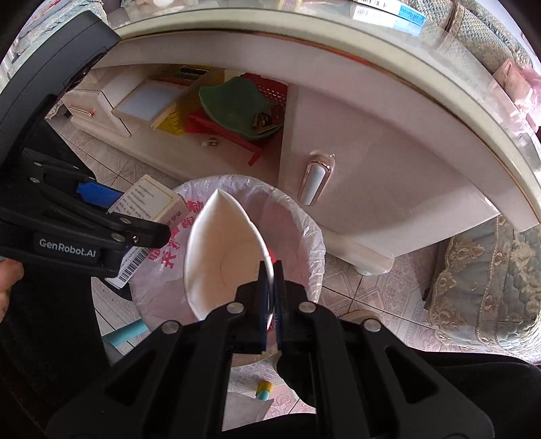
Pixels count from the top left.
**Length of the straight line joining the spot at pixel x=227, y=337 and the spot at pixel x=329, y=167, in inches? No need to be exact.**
8

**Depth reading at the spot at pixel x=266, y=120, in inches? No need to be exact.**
19

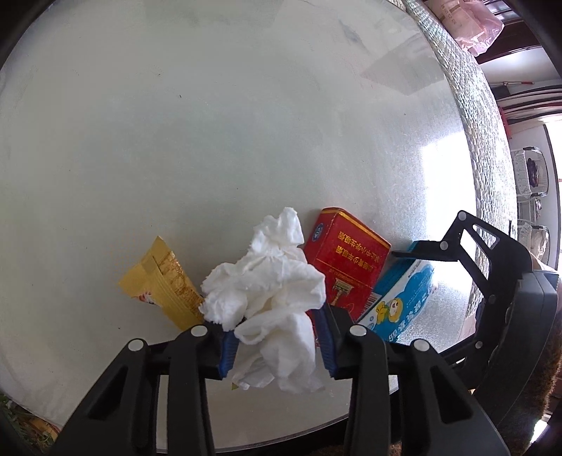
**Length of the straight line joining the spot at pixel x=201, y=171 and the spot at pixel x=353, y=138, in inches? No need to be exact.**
5

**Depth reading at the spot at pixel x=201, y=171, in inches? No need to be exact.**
5

